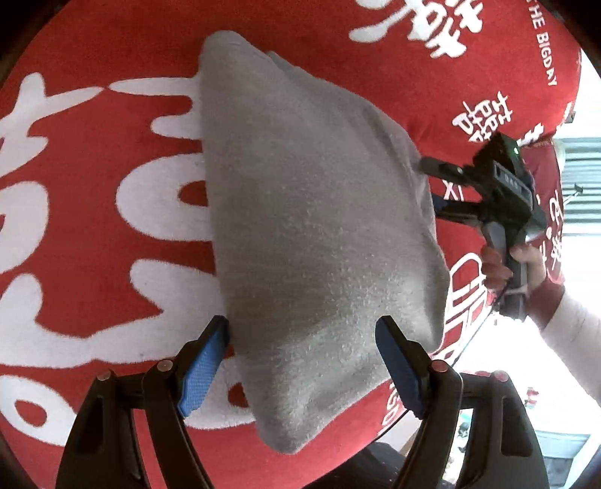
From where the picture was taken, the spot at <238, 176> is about 0.134 metres away.
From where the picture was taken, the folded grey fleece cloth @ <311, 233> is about 0.142 metres away.
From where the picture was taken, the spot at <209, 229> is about 0.133 metres away.
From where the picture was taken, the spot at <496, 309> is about 0.194 metres away.
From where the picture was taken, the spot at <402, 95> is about 0.256 metres away.
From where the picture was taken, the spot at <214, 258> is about 0.135 metres away.
